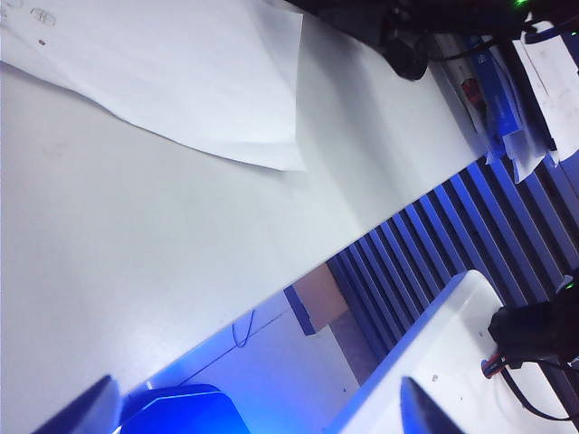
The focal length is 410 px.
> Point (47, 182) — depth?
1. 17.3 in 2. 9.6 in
2.
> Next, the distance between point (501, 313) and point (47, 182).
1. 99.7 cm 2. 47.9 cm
2.
